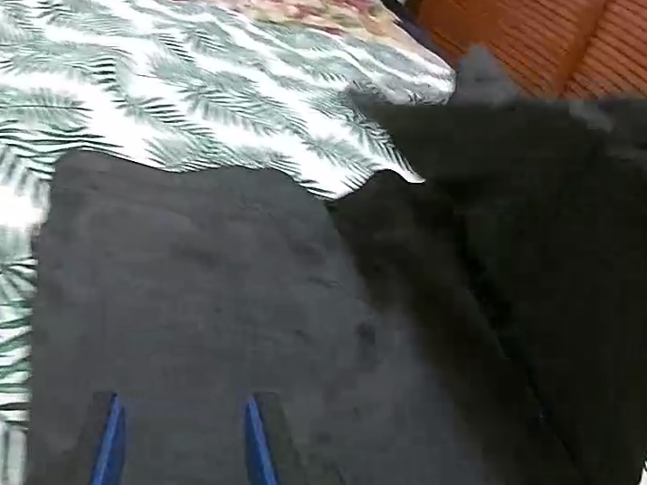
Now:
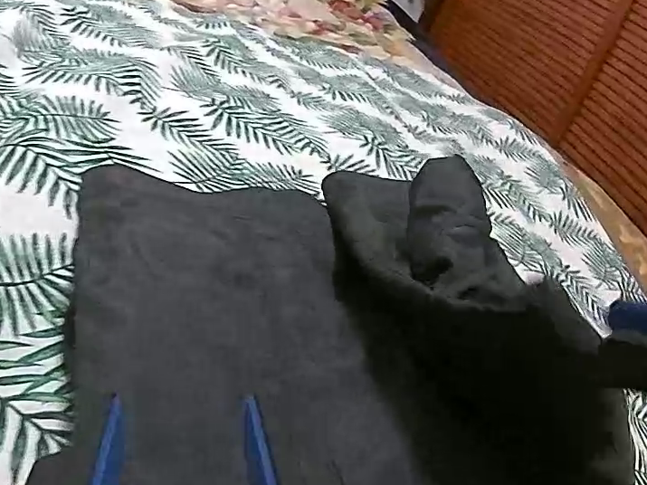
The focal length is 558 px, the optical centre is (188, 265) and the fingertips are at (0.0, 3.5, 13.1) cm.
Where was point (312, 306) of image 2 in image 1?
[285, 286]
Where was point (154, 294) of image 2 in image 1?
[116, 279]
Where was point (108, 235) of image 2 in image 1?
[69, 221]
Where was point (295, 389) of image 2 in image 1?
[269, 375]
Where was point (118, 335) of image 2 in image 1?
[83, 322]
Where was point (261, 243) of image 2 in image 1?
[231, 224]
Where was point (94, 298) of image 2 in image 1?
[57, 285]
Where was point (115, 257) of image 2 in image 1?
[76, 242]
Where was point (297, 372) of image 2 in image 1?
[270, 356]
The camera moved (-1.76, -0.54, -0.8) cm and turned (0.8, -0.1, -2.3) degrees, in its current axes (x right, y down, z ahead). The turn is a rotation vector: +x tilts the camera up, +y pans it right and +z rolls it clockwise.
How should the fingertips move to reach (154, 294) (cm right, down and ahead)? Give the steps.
In image 1: (116, 279)
Lens distortion: small
Corrected for the turn = (116, 279) rotated by (-0.8, 0.1, 2.3) degrees = (116, 284)
Shift in x = 116 - 154 = -38 px
Pixels from centre = 116 - 188 = -72 px
Depth = (focal length * move right - pixels from centre * move ahead) / shift = (558 * (-1.76) - (-72) * (-0.8)) / (-38) = (-982.08 - 57.6) / (-38) = -1039.68 / (-38) = 27.4 cm
Right of the camera = (x - centre x) * depth / focal length = (154 - 188) * 27.4 / 558 = -1.7 cm
Down from the camera = (y - centre y) * depth / focal length = (294 - 265) * 27.4 / 558 = 1.4 cm
From the fingertips = (right, down, depth) - fingertips = (-1.7, 1.4, 27.4) - (0.0, 3.5, 13.1) = (-1.7, -2.1, 14.3) cm
Would closing now pinch that exact spot? no
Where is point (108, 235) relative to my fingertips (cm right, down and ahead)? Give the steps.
In image 1: (69, 221)
Lens distortion: small
Corrected for the turn = (69, 221) rotated by (-0.8, 0.1, 2.3) degrees = (72, 224)
Shift in x = 72 - 108 = -36 px
Pixels from centre = 72 - 188 = -116 px
Depth = (focal length * move right - pixels from centre * move ahead) / shift = (558 * (-1.76) - (-116) * (-0.8)) / (-36) = (-982.08 - 92.8) / (-36) = -1074.88 / (-36) = 29.9 cm
Right of the camera = (x - centre x) * depth / focal length = (108 - 188) * 29.9 / 558 = -4.3 cm
Down from the camera = (y - centre y) * depth / focal length = (235 - 265) * 29.9 / 558 = -1.6 cm
From the fingertips = (right, down, depth) - fingertips = (-4.3, -1.6, 29.9) - (0.0, 3.5, 13.1) = (-4.3, -5.1, 16.8) cm
Would closing now pinch that exact spot? no
